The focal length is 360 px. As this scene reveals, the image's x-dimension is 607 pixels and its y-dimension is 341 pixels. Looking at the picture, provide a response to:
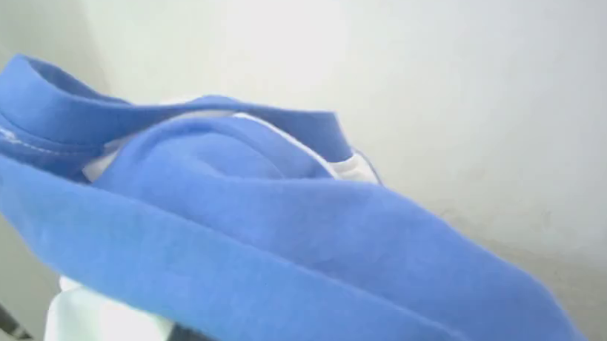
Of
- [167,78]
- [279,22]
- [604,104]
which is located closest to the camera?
[604,104]

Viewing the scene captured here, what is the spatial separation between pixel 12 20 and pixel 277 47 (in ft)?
1.821

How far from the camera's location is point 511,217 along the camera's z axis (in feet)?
1.496

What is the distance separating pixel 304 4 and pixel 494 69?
0.690 ft

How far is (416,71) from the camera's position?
1.356 feet

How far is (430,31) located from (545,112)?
5.49 inches

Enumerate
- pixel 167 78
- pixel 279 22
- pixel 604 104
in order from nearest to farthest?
pixel 604 104
pixel 279 22
pixel 167 78

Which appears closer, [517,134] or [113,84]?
[517,134]

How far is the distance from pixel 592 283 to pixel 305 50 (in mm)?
362

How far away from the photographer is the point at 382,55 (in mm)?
419

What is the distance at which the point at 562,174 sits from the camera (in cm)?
40.8

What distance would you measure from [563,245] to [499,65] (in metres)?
0.235

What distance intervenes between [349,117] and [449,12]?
0.155m

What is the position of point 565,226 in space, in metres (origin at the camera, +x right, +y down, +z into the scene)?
(0.301, 0.065, 0.434)

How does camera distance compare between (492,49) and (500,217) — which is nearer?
(492,49)

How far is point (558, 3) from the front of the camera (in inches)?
13.24

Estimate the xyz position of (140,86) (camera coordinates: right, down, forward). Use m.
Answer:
(-0.273, -0.141, 0.598)

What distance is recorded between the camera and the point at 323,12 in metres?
0.420

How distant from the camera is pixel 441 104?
42.1cm

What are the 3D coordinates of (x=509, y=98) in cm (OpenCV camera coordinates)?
(20.7, -7.2, 39.1)

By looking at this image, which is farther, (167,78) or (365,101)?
(167,78)

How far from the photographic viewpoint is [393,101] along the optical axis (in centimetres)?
44.0

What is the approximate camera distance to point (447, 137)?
0.438 metres
